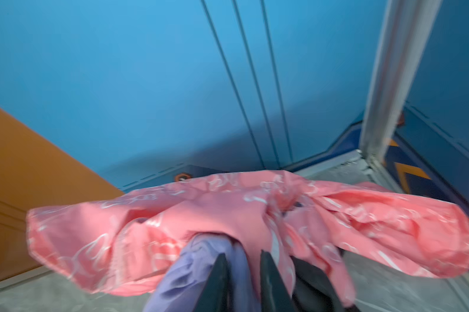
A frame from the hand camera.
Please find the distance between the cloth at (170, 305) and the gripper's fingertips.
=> 3.3 cm
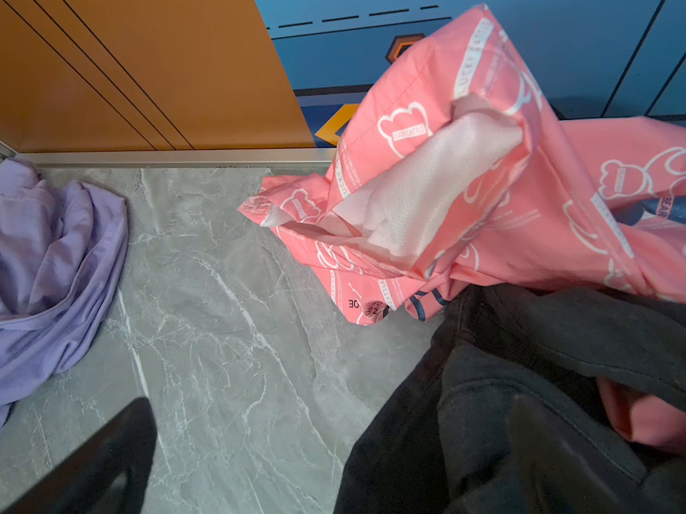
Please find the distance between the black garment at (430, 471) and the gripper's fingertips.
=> 11.9 cm
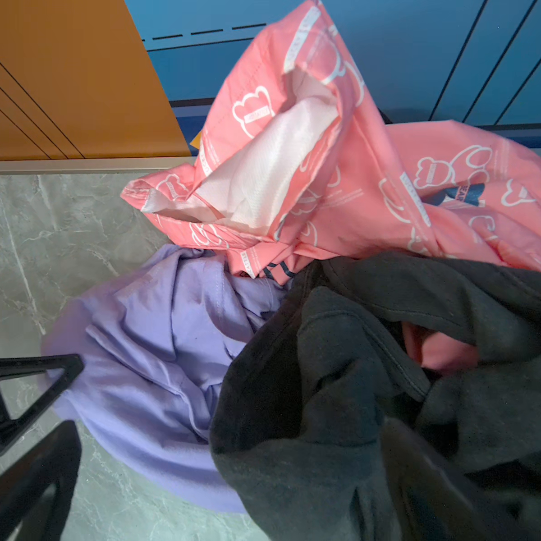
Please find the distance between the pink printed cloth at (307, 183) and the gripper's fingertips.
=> 11.9 cm
